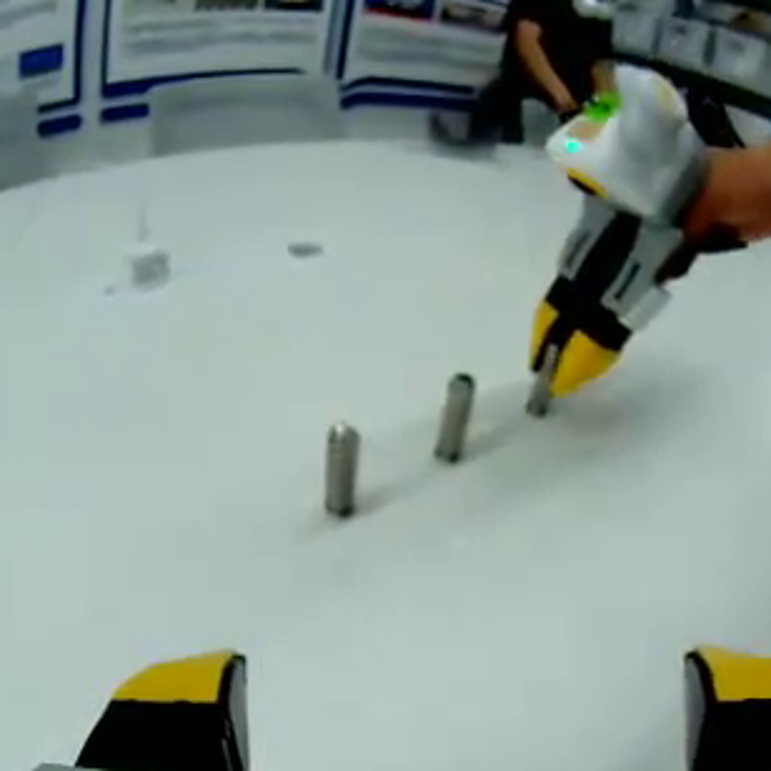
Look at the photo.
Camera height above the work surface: 216mm.
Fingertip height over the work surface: 101mm.
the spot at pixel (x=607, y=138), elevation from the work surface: 192mm.
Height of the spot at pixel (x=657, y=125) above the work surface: 208mm.
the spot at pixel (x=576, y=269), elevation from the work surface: 101mm.
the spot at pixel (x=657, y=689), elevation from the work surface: 0mm.
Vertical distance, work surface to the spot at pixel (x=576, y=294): 87mm.
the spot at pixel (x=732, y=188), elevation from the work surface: 186mm.
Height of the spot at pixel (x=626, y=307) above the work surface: 101mm.
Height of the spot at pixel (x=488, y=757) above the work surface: 0mm.
